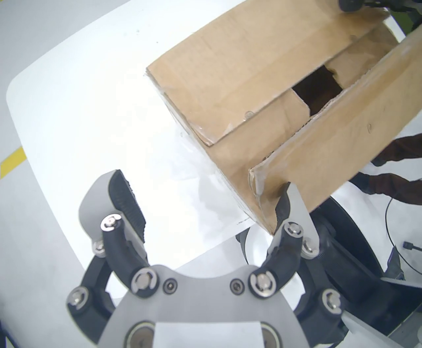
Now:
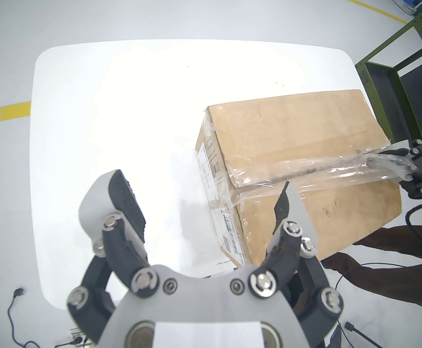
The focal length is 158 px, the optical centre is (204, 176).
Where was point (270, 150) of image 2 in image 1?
[236, 84]
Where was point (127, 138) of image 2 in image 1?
[108, 138]
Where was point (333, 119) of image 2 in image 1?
[306, 9]
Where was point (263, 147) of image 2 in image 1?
[226, 84]
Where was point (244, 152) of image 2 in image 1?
[205, 101]
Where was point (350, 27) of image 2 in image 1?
out of view
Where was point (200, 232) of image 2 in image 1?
[213, 198]
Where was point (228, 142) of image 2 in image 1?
[183, 98]
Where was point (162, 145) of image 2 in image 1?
[142, 130]
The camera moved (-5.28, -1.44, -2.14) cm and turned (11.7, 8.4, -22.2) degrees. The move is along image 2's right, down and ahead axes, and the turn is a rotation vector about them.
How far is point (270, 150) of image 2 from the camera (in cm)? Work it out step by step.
Match in image 1: (236, 84)
Lens distortion: small
Without the rotation = (236, 84) rotated by (-11.7, -8.4, 22.2) degrees = (234, 137)
Shift in x = 234 − 270 = -36 px
Pixels from centre = 234 − 204 = 30 px
Depth = (focal length × move right − pixels from centre × move ahead) ÷ shift = (158 × (-5.28) − 30 × (-2.14)) ÷ (-36) = (-834.24 − (-64.2)) ÷ (-36) = -770.04 ÷ (-36) = 21.4 cm
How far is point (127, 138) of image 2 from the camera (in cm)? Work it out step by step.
Match in image 1: (108, 138)
Lens distortion: small
Without the rotation = (108, 138) rotated by (-11.7, -8.4, 22.2) degrees = (97, 129)
Shift in x = 97 − 127 = -30 px
Pixels from centre = 97 − 204 = -107 px
Depth = (focal length × move right − pixels from centre × move ahead) ÷ shift = (158 × (-5.28) − (-107) × (-2.14)) ÷ (-30) = (-834.24 − 228.98) ÷ (-30) = -1063.22 ÷ (-30) = 35.4 cm
